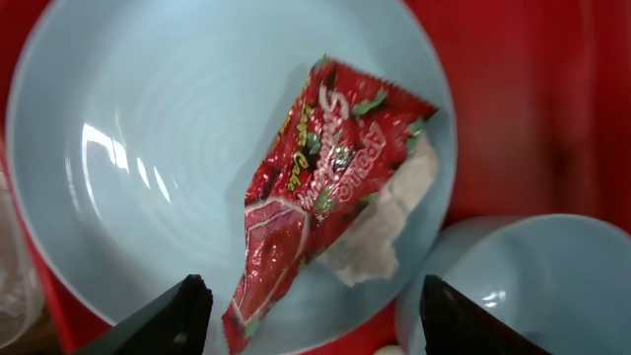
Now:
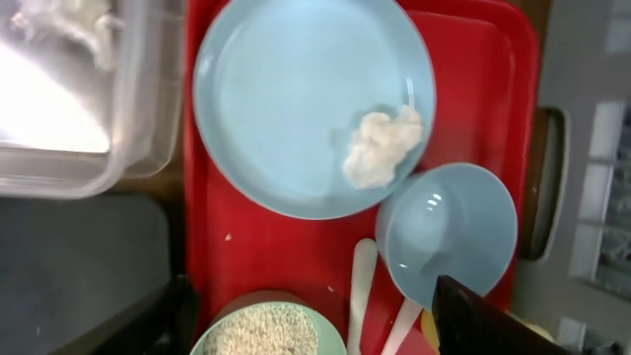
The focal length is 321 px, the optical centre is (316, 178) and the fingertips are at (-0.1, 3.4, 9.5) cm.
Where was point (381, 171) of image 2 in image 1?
[370, 255]
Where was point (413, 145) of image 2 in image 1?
[420, 198]
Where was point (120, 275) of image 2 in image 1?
out of view
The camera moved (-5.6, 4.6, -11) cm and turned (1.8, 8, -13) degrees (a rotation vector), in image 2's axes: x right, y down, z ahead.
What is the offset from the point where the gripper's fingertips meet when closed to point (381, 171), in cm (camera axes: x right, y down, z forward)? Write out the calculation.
Match in image 1: (370, 255)
Lens distortion: small
With the camera's turn undone = (370, 255) rotated by (-1.8, -8, 13) degrees = (306, 270)
Disparity in y = 270 − 171 = 99 px
Pixels from centre = 270 − 178 = 92 px
Depth = (focal length × move down − pixels from centre × move ahead) ÷ disparity = (321 × 4.6 − 92 × (-11)) ÷ 99 = (1476.6 − (-1012)) ÷ 99 = 2488.6 ÷ 99 = 25.1 cm
Right of the camera = (x − centre x) × depth ÷ focal length = (381 − 316) × 25.1 ÷ 321 = 5.1 cm
Down from the camera = (y − centre y) × depth ÷ focal length = (171 − 178) × 25.1 ÷ 321 = -0.5 cm
Offset = (right, down, depth) − fingertips = (5.1, -0.5, 25.1) − (-0.1, 3.4, 9.5) = (5.2, -3.9, 15.6) cm
Between the fingers? no
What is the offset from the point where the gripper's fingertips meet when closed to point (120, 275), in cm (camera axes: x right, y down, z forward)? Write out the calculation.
Match in image 1: out of view, so can't triangulate
Depth by eye ≈ 24.2 cm
Right of the camera ≈ -14.9 cm
Down from the camera ≈ 7.4 cm
Offset = (right, down, depth) − fingertips = (-14.9, 7.4, 24.2) − (-0.1, 3.4, 9.5) = (-14.8, 4.0, 14.7) cm
Between the fingers? no
